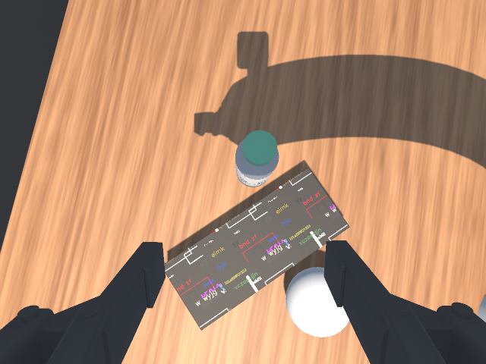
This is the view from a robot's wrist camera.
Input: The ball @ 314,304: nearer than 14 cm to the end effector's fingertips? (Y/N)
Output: N
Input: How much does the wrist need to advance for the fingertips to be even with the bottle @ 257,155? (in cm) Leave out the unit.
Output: 15.8
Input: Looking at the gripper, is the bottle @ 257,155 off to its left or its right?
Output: right
